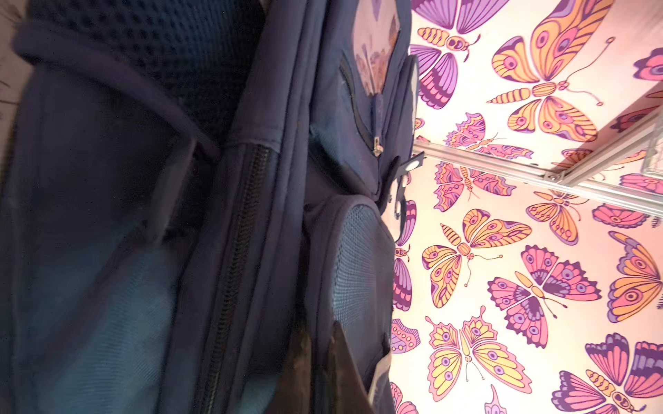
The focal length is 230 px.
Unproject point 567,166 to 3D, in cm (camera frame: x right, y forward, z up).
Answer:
(64.6, 60.2, 8.7)

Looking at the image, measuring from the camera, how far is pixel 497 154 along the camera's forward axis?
685 millimetres

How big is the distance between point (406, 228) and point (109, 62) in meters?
0.81

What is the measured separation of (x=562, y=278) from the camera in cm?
60.4

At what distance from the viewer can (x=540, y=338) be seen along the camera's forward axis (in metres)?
0.59

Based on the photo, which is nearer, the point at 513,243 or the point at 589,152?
the point at 589,152

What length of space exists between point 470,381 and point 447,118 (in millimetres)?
666

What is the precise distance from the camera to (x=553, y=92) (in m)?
0.44

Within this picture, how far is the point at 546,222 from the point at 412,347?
1.648 ft

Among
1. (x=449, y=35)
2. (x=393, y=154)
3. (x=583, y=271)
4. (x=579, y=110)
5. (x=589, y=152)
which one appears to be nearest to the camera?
(x=393, y=154)

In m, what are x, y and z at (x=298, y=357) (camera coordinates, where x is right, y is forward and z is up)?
(-0.006, 0.071, -0.045)

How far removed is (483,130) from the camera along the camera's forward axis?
0.61 m

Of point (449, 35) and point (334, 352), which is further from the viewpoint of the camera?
point (449, 35)

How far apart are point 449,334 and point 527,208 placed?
0.41m

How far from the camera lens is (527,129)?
1.799ft

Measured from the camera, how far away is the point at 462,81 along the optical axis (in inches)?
19.56

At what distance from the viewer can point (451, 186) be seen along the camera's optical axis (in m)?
0.75
